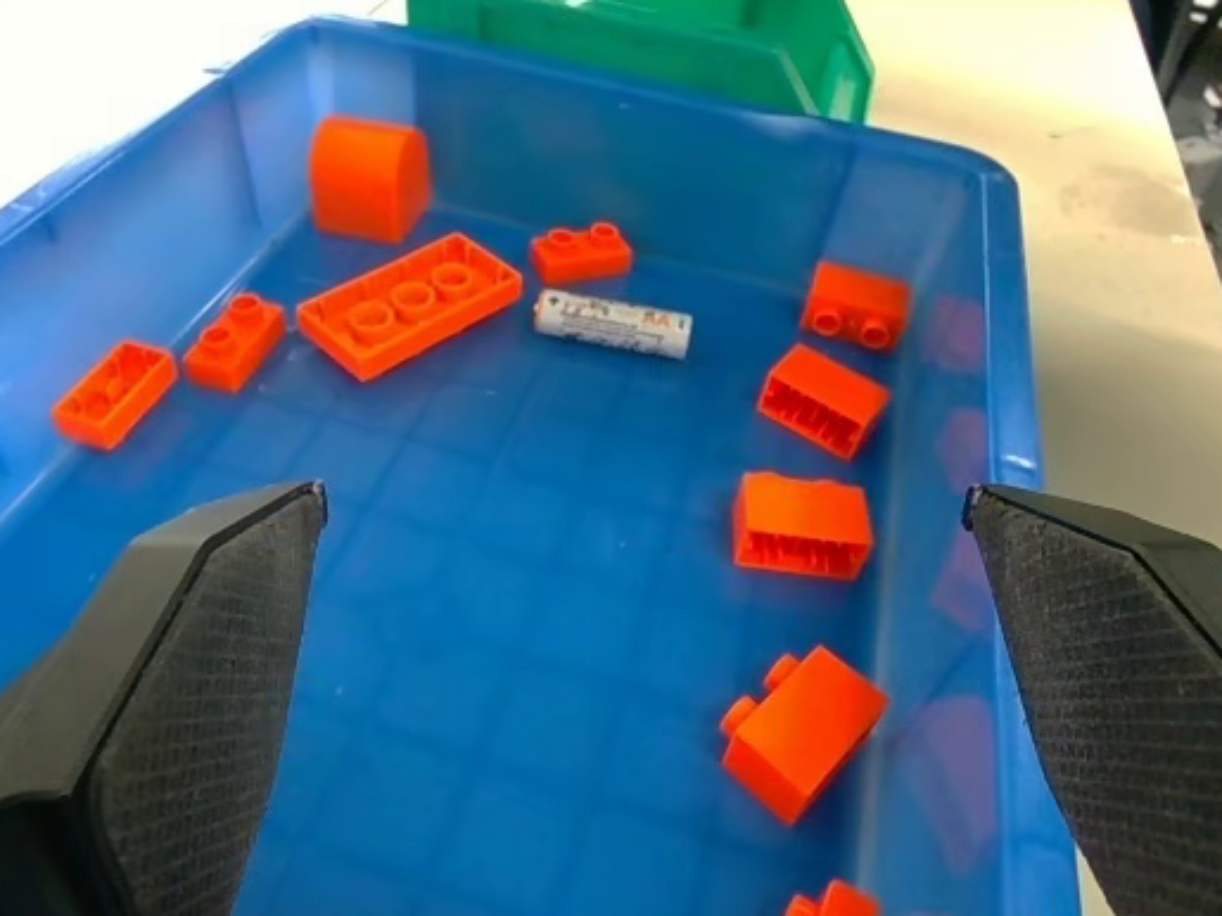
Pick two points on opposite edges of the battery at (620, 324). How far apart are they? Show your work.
Real size ≈ 4.6 cm
Edges: (534, 309), (688, 337)
Size in the image = √((688 - 534)² + (337 - 309)²) = 157 px
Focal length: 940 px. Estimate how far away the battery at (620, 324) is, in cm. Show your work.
Depth = focal length · real size / size in the image = 940 · 4.6 / 157 = 27.5 cm
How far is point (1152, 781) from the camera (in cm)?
7.0
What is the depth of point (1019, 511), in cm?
9.3
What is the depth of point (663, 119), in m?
0.292
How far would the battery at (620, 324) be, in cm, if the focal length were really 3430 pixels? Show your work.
Depth = focal length · real size / size in the image = 3430 · 4.6 / 157 = 100.5 cm
